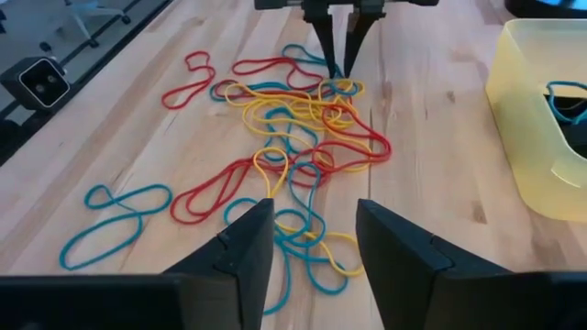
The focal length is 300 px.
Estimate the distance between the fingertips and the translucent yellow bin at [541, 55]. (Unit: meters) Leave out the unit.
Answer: 0.332
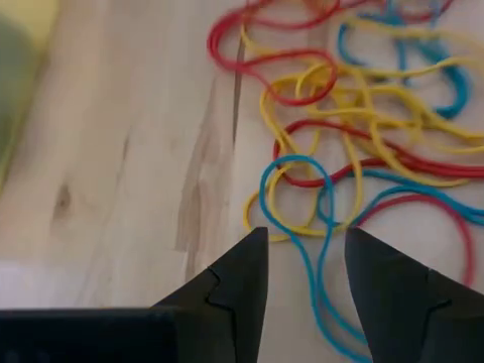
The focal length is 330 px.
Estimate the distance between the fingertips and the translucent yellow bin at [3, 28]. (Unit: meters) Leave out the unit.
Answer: 0.181
